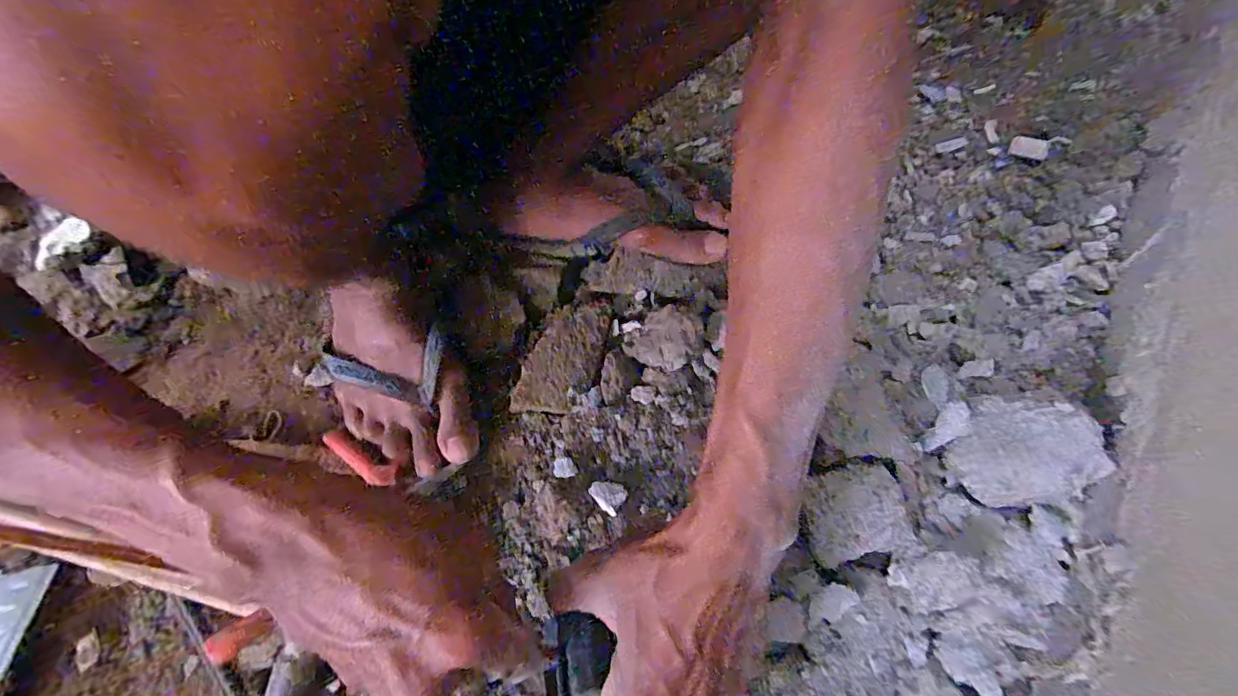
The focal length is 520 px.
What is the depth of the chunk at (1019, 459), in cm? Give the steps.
Edges: (944, 462), (1114, 463)
True size ≈ 10.6 cm
Size in pixels = √((1114 - 944)² + (463 - 462)²) = 170 px
Distance = focal length · true size / size in pixels = 520 · 10.6 / 170 = 32.4 cm
